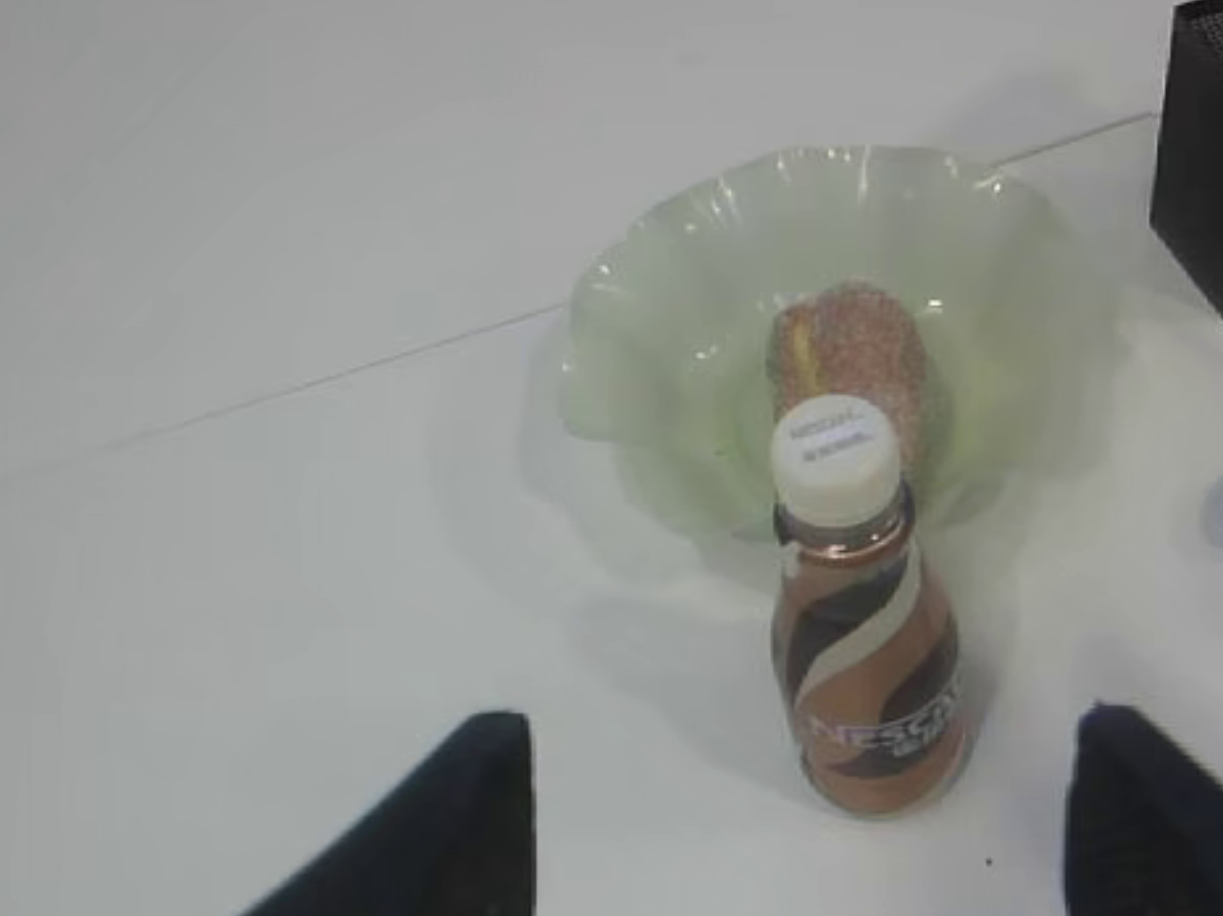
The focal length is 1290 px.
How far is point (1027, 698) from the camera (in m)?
0.45
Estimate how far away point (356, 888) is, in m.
0.09
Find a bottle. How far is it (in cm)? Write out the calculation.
Position in the image: (863, 619)
Edge pixels: (775, 626), (938, 583)
Apparent size = √((938 - 775)² + (626 - 583)²) = 169 px
Real size ≈ 4.7 cm
Distance from the camera = focal length × real size / apparent size = 1290 × 4.7 / 169 = 35.9 cm
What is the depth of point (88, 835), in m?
0.46
